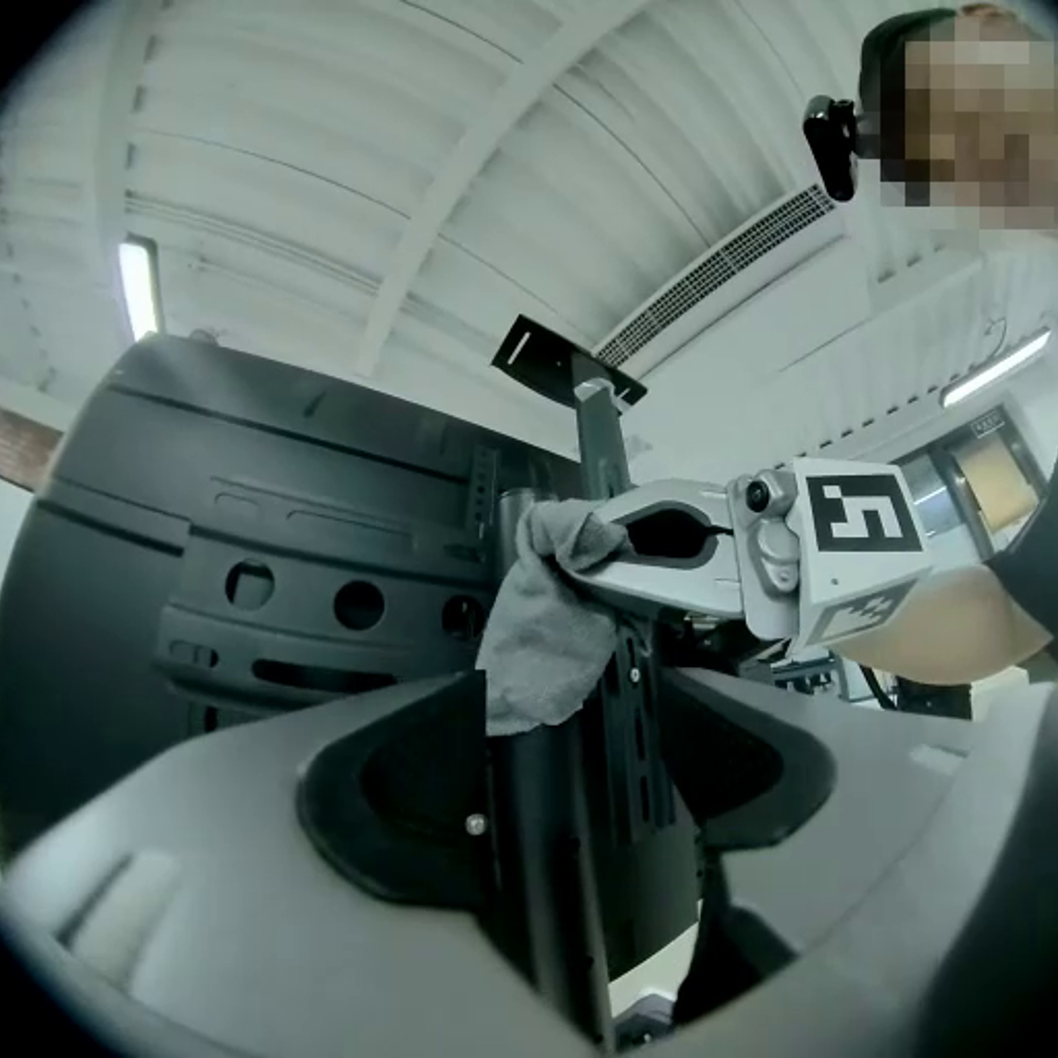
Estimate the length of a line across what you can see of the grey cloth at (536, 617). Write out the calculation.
Real size ~ 7.3 cm
Endpoints: (495, 605), (613, 641)
Size in pixels = sqrt((613 - 495)**2 + (641 - 605)**2) = 123 px
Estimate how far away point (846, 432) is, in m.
2.369
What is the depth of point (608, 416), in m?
0.392
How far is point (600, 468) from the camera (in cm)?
34.0
